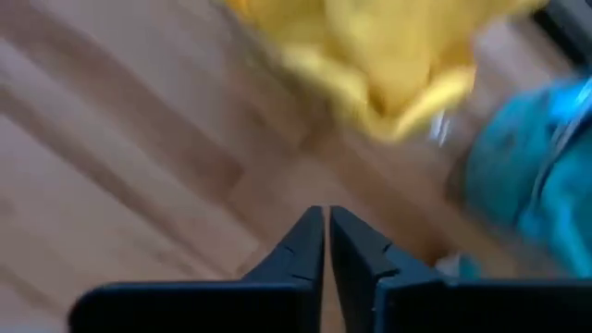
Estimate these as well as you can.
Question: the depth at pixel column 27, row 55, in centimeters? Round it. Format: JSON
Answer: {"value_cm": 23}

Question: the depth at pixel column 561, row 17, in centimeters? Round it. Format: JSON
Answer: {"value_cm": 32}

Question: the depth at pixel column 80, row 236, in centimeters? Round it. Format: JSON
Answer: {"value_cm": 24}

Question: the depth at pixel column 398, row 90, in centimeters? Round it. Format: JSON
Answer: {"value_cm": 16}

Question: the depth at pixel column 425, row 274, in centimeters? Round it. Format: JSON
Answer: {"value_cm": 6}

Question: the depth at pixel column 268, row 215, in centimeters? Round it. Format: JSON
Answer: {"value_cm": 27}

